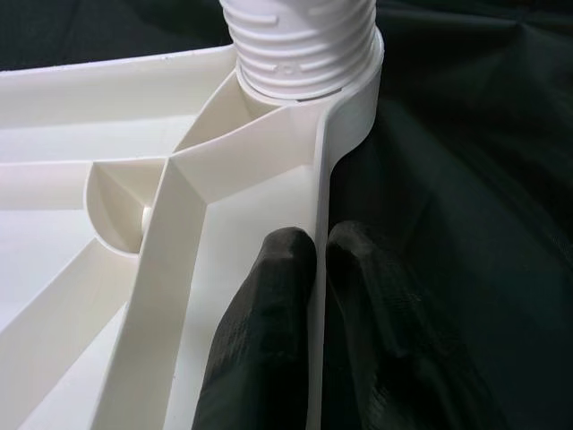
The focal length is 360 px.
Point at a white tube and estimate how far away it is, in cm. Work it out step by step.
Location: (301, 48)
Edge pixels: (237, 50), (373, 50)
Size in the image = 373 - 237 = 136 px
Real size ≈ 5.1 cm
Depth = focal length × real size / size in the image = 360 × 5.1 / 136 = 13.5 cm
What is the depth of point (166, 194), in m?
0.15
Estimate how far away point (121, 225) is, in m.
0.16
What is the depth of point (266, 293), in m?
0.07
